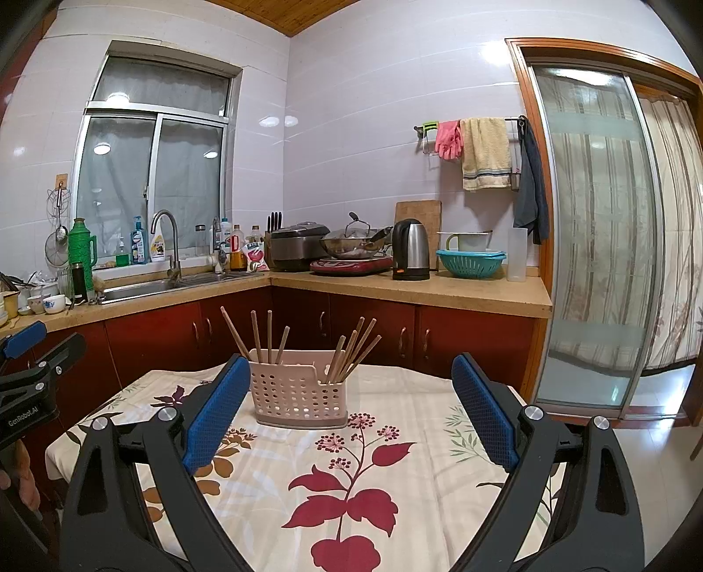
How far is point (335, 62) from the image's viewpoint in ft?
4.88

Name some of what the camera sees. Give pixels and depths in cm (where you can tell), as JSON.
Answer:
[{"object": "floral cloth", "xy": [396, 462], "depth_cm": 37.2}, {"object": "pink perforated utensil holder", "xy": [299, 392], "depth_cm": 45.3}, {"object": "sliding glass door", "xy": [606, 220]}]

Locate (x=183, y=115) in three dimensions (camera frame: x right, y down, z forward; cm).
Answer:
(-111.0, -110.8, 127.2)

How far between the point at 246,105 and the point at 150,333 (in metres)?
1.67

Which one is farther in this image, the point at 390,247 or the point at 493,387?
the point at 390,247

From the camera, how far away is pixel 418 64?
1.17m

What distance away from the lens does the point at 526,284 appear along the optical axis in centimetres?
87.7

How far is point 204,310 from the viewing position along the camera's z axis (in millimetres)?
964

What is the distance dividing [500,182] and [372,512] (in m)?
1.22

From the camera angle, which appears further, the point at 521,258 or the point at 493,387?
the point at 521,258

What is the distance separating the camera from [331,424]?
47.1 centimetres

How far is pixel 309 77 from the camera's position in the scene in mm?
1635

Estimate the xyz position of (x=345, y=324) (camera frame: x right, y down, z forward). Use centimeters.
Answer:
(-2.6, 15.5, 101.0)

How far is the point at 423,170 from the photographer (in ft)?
4.25

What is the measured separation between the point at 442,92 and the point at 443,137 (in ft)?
1.17

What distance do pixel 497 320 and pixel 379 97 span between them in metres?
1.42

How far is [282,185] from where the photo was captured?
6.309ft

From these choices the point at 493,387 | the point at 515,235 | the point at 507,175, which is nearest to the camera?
the point at 493,387
